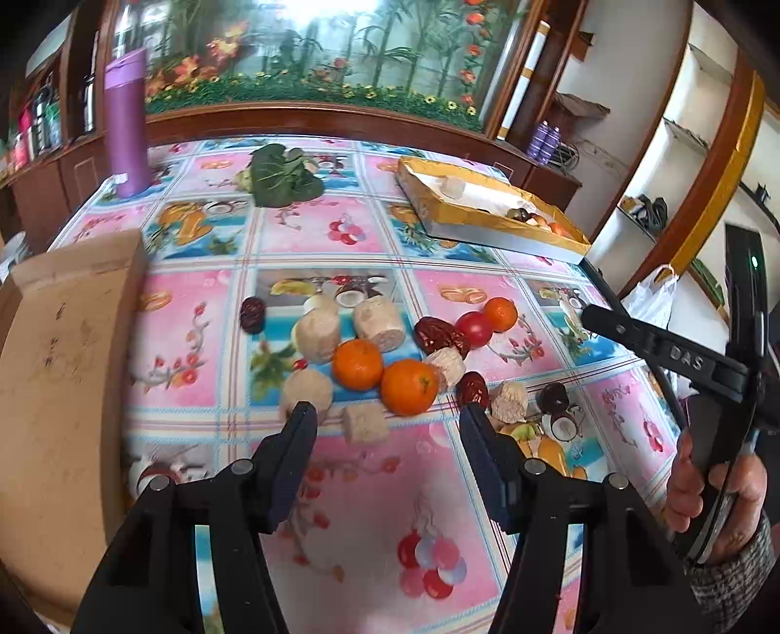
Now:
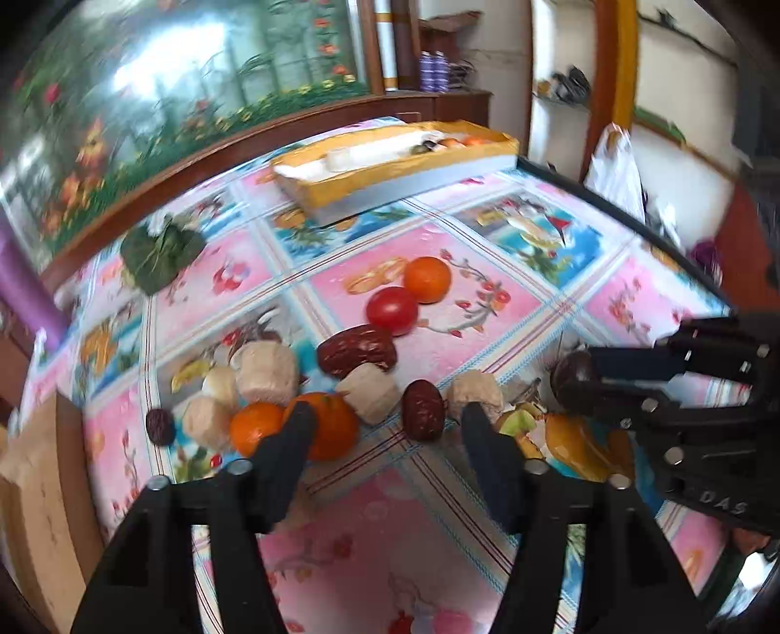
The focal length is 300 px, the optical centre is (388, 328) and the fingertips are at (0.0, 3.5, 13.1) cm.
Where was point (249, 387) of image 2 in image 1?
[383, 330]
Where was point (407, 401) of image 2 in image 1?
[472, 383]
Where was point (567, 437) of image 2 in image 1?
[550, 455]
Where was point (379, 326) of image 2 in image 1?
[466, 333]
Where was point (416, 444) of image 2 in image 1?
[461, 414]
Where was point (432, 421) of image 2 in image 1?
[478, 404]
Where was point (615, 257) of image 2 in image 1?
[620, 365]
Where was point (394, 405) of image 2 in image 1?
[461, 382]
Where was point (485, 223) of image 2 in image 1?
[544, 296]
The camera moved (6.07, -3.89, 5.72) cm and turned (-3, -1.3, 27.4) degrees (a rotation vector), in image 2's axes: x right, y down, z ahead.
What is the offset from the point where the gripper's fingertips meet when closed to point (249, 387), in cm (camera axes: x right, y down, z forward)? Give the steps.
Same point in image 1: (383, 330)
Lens distortion: too large to triangulate
Depth ≈ 13.9 cm
Right of the camera ≈ -7.1 cm
Down from the camera ≈ 3.0 cm
Offset = (right, down, depth) - fingertips = (-7.1, 3.0, 13.9) - (0.0, 3.5, 13.1) = (-7.1, -0.5, 0.8) cm
Between the fingers? no
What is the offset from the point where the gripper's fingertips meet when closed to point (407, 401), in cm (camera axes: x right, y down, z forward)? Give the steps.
Same point in image 1: (472, 383)
Lens distortion: small
Without the rotation = (472, 383) rotated by (3, 1.3, -27.4) degrees = (491, 321)
Parallax in x = 491 - 407 = 84 px
Pixels from centre = 491 - 388 = 103 px
Depth = (focal length · move right - pixels from centre · move ahead) / parallax = (300 · 6.07 - 103 · 5.72) / 84 = (1821 - 589.16) / 84 = 1231.84 / 84 = 14.7 cm
Right of the camera = (x - centre x) · depth / focal length = (407 - 388) · 14.7 / 300 = 0.9 cm
Down from the camera = (y - centre y) · depth / focal length = (401 - 328) · 14.7 / 300 = 3.6 cm
Offset = (right, down, depth) - fingertips = (0.9, 3.6, 14.7) - (0.0, 3.5, 13.1) = (0.9, 0.1, 1.6) cm
Between the fingers? maybe
